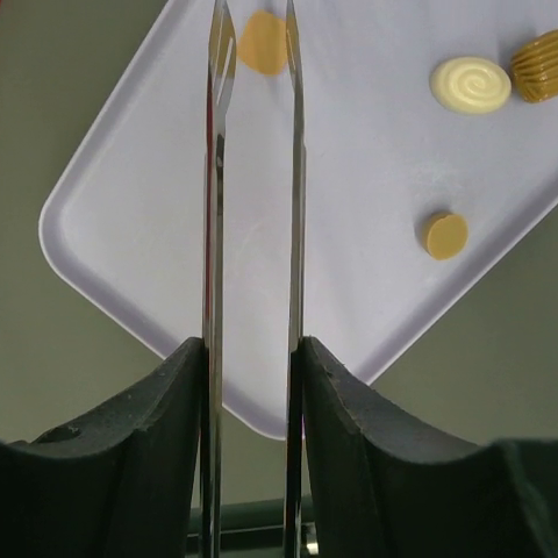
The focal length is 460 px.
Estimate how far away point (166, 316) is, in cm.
29.4
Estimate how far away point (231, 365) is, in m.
0.297
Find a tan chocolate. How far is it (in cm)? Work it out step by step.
Location: (544, 66)
Opposite edges: (533, 40), (555, 95)
Size in the image = √((555 − 533)² + (95 − 40)²) = 59 px
True size ≈ 2.7 cm
Distance = focal length × true size / size in the image = 460 × 2.7 / 59 = 21.1 cm
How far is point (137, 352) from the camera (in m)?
0.307
